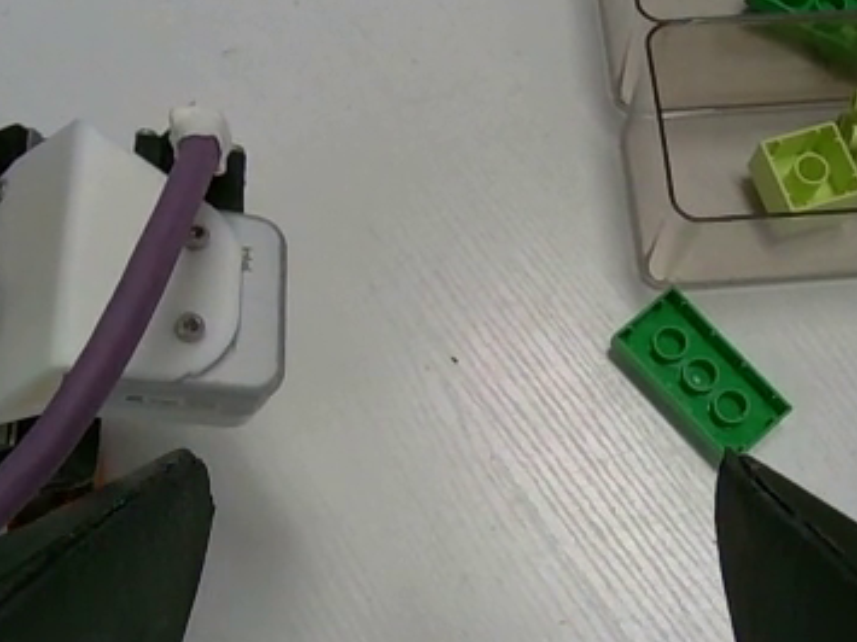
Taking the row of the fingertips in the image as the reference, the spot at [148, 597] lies below it.
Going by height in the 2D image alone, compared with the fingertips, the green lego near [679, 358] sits higher.
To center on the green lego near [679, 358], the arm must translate right.
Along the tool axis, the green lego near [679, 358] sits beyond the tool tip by 14.4 cm.
